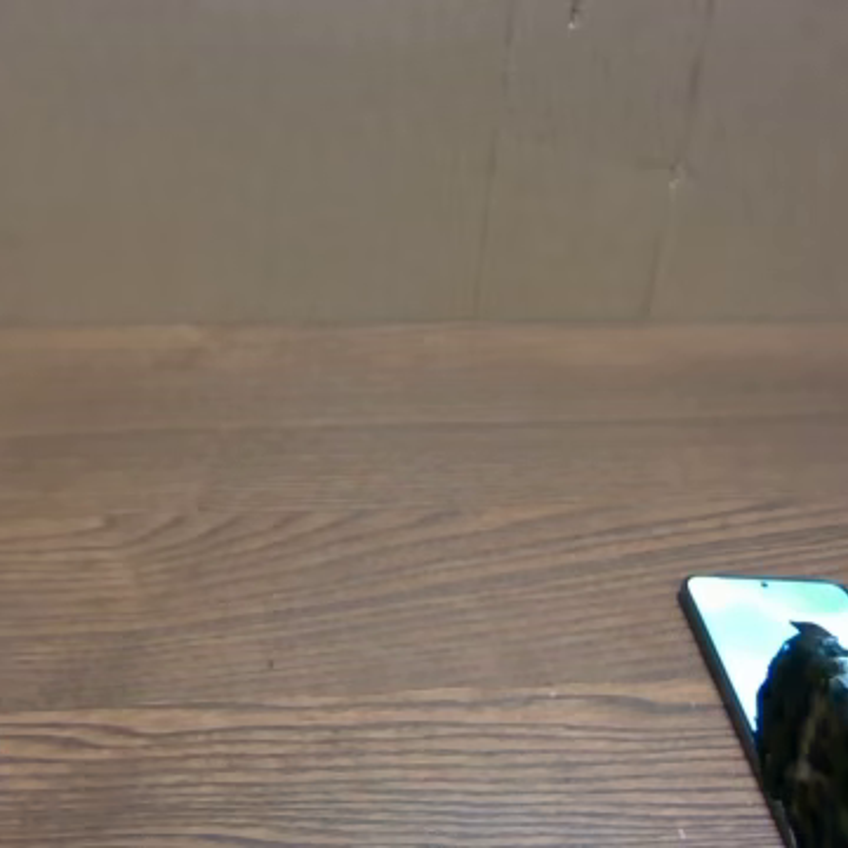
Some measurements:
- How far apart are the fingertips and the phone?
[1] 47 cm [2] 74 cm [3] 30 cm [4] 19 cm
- [3] 30 cm
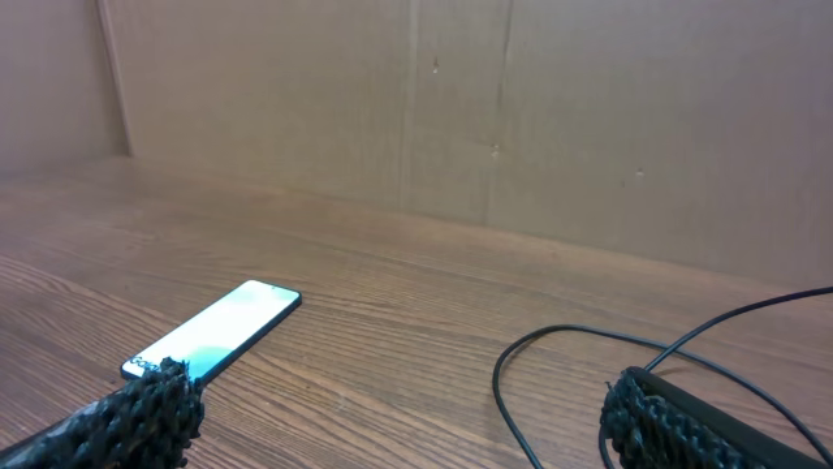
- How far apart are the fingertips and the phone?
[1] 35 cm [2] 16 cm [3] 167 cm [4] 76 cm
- [1] 35 cm
